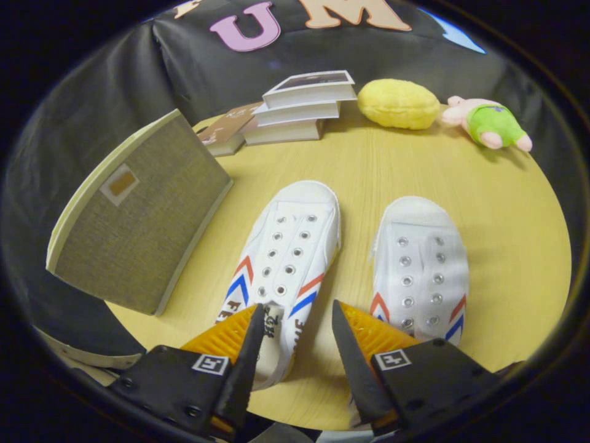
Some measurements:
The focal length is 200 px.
Judging from the image, how far is point (401, 311) from point (447, 153)? Measure in metres. Reply in plain English.
Answer:
Close to 0.28 m.
Judging from the image, how far is point (322, 250) from point (183, 98)? Measure in metres. Reply in plain English.
Answer:
Close to 1.06 m.
Judging from the image, how far is point (470, 228) from point (356, 339)? Measure in metres. Reply in plain English.
Answer:
Close to 0.19 m.
How far into the scene is point (447, 153), counting from the camera? Measure in metres. Reply in plain English.
Answer:
It's 0.23 m away.
Point (356, 339) closer than 0.03 m to the lens? (yes/no)
Answer:
No
Give the depth of point (196, 103) relative to the camera. Measure in metres. Reply in plain English.
Answer:
0.73 m from the camera.
Looking at this photo, what's the depth of point (470, 228)? Measure in metres. Reply in plain English.
Answer:
0.16 m.
